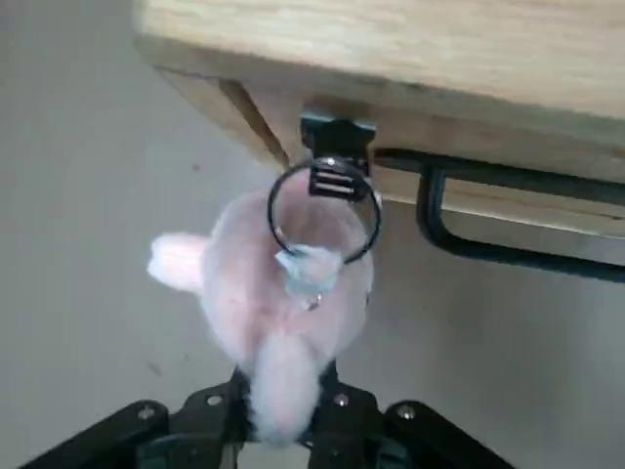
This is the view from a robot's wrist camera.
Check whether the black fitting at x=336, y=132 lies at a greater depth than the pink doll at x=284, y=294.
no
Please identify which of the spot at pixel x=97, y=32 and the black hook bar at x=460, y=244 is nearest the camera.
the black hook bar at x=460, y=244
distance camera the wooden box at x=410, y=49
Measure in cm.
I'd say 6.2 centimetres.
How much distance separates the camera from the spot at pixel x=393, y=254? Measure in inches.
Around 15.6 inches.
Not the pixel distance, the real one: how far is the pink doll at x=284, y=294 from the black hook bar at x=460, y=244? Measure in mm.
Roughly 66 millimetres in a straight line.
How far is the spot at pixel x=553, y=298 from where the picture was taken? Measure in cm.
39.9 centimetres, roughly.
